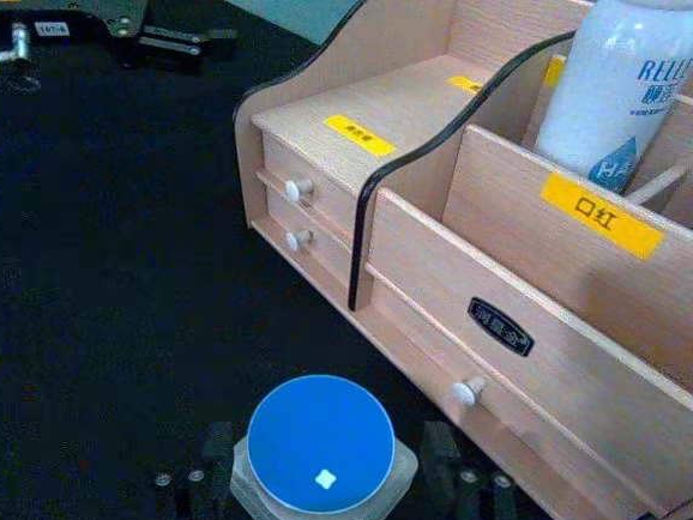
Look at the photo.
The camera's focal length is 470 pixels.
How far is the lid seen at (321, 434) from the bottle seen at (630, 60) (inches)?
~7.0in

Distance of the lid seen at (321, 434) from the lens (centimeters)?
~17.1cm

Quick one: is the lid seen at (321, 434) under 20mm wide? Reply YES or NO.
NO

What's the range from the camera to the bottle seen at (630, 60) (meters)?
~0.173m

